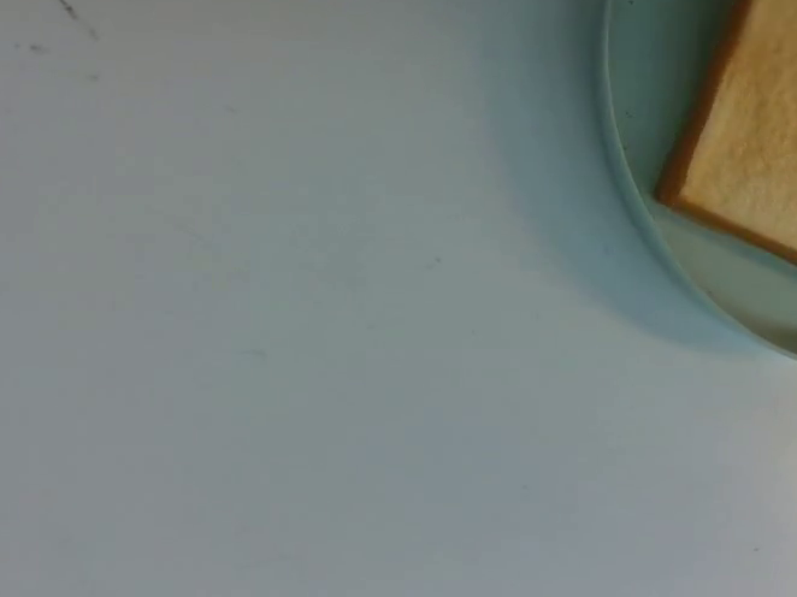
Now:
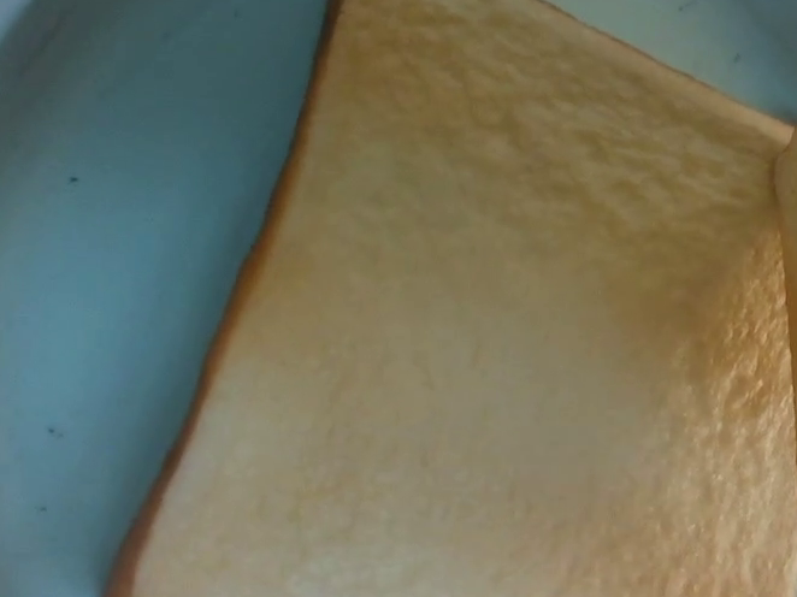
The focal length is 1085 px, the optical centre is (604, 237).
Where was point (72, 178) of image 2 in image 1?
out of view
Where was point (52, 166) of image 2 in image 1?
out of view
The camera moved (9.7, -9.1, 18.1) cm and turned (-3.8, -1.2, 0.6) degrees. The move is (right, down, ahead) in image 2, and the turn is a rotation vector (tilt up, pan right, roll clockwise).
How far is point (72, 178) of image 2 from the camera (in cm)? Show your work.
Same point in image 1: out of view, so can't triangulate
Depth by eye ≈ 15.6 cm
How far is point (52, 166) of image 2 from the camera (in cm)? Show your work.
Same point in image 1: out of view, so can't triangulate
Depth by eye ≈ 15.5 cm
